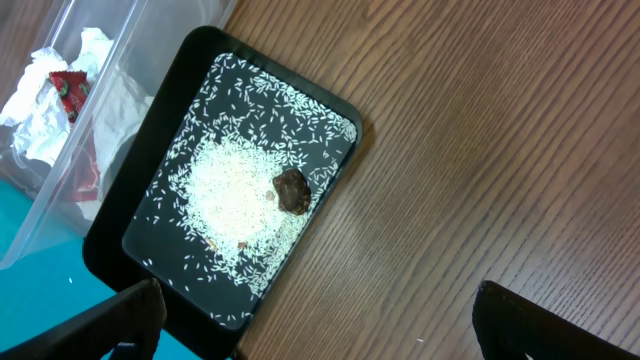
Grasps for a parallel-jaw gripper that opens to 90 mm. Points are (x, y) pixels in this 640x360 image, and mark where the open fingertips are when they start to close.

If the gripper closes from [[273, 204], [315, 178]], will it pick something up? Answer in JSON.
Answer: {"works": true}

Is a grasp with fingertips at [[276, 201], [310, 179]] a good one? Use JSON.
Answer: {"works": true}

